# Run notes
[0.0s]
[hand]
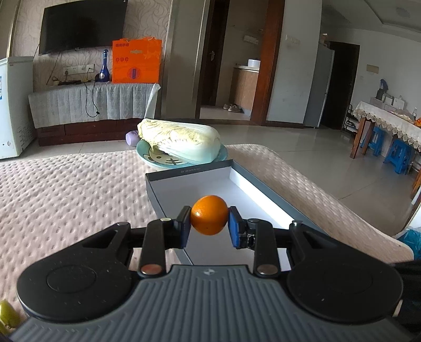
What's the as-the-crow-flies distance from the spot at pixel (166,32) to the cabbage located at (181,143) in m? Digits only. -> 1.87
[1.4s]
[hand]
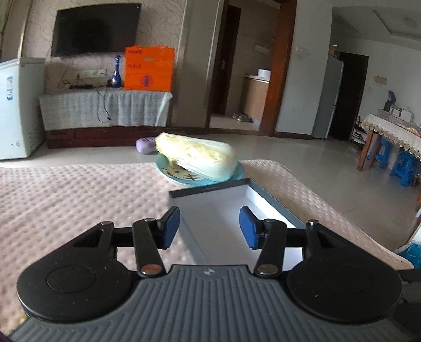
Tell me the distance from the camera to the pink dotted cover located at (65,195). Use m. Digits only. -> 0.31
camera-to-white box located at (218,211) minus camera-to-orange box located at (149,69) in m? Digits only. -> -1.07
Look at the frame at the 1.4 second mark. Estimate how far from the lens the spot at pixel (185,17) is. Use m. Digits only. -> 1.60
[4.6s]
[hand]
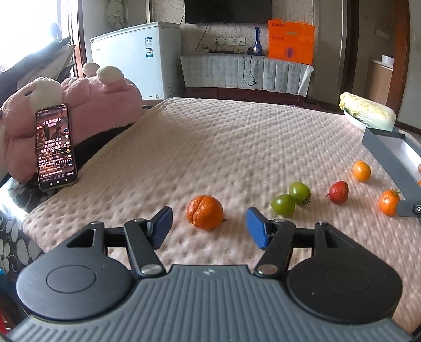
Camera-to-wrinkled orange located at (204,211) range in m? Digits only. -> 0.20
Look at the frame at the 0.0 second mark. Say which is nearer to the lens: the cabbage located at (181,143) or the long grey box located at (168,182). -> long grey box
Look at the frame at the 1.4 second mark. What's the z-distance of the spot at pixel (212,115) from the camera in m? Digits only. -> 3.25
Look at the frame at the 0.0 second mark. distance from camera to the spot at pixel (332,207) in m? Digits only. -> 0.34
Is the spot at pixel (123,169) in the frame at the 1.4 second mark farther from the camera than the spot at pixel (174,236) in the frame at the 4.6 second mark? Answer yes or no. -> Yes.
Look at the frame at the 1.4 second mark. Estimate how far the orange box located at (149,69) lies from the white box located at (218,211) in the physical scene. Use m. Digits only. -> 1.47
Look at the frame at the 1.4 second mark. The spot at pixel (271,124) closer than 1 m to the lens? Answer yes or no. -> No.
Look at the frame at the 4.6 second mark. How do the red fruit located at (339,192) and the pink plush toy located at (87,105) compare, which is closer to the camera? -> red fruit
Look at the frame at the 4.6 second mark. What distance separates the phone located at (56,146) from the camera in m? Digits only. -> 0.27
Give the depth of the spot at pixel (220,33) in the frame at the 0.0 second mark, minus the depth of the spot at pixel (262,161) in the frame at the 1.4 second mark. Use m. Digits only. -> 2.30
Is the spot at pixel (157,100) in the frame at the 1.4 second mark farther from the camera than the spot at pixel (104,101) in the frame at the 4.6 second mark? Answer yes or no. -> Yes.
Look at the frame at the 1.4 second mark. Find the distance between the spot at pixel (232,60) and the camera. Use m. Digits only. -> 3.14
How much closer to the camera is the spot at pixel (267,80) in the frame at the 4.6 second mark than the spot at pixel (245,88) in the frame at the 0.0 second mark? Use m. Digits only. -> 1.45
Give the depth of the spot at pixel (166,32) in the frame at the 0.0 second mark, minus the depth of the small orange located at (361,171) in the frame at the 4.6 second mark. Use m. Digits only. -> 1.41
